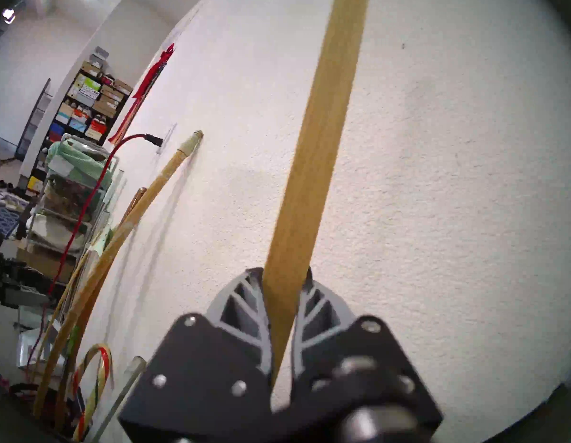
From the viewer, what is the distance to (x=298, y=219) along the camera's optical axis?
0.106 meters

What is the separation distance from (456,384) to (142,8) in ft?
14.588

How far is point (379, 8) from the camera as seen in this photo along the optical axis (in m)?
0.296

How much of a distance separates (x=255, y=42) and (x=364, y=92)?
43.6cm

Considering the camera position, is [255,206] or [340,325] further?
[255,206]

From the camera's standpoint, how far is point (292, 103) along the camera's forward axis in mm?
350

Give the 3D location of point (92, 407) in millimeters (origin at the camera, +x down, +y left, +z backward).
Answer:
(421, 425, -379)

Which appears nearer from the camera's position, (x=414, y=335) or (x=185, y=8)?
(x=414, y=335)

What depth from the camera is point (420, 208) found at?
7.56 inches

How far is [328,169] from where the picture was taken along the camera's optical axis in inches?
4.10

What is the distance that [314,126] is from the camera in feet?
0.341

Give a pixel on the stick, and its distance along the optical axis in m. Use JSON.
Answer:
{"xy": [321, 146], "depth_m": 0.104}

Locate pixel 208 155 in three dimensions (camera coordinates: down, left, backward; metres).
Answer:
(-0.139, 0.161, -0.474)

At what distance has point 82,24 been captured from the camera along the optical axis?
274.7cm

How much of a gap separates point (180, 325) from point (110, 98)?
12.366 ft

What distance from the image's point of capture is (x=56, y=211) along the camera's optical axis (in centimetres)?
88.7

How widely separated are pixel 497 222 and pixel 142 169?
96.1 cm

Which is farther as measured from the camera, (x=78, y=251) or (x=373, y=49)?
(x=78, y=251)
